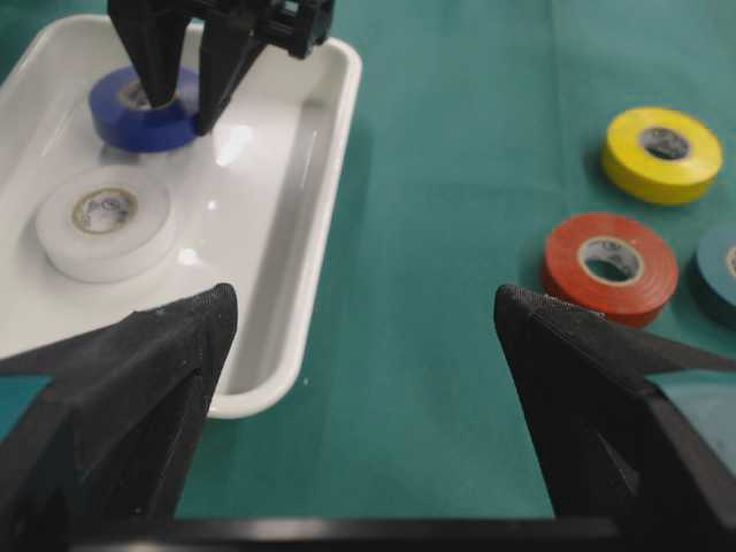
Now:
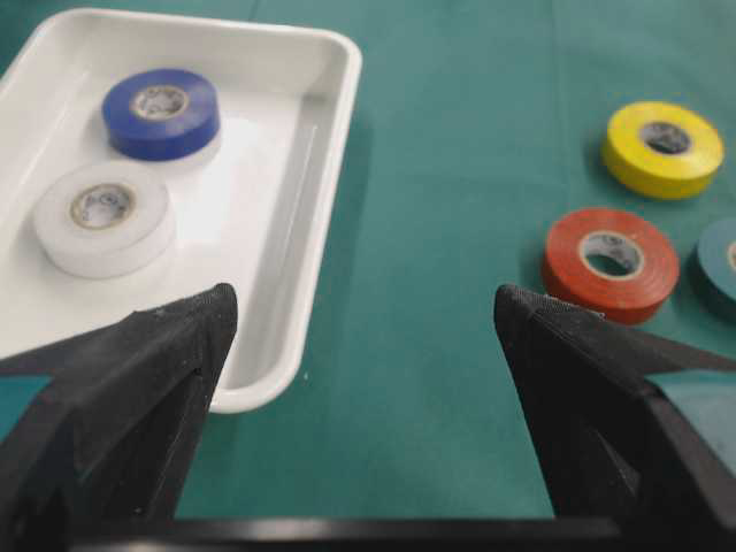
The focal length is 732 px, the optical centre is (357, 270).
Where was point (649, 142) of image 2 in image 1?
[648, 147]
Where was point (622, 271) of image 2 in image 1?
[622, 277]
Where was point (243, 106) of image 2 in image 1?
[243, 112]
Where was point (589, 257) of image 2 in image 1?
[589, 262]
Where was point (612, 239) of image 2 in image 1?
[611, 245]
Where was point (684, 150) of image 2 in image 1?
[683, 155]
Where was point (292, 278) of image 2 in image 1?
[293, 283]
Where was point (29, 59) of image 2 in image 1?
[31, 64]
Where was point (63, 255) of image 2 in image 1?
[64, 260]
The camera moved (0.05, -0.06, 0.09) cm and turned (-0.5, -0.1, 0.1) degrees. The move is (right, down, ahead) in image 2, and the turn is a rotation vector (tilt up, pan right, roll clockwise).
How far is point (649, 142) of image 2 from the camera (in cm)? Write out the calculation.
Match in image 1: (648, 147)
Lens distortion: small
Without the rotation = (648, 147) rotated by (0.5, 0.1, -0.1) degrees = (650, 140)
Parallax in y = 140 - 142 = -2 px, too small to triangulate
Depth ≈ 50.4 cm
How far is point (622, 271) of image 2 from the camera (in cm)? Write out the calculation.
Match in image 1: (622, 277)
Lens distortion: small
Without the rotation = (622, 277) rotated by (0.5, 0.1, -0.1) degrees = (623, 270)
Parallax in x = 623 - 622 = 1 px, too small to triangulate
Depth ≈ 43.0 cm
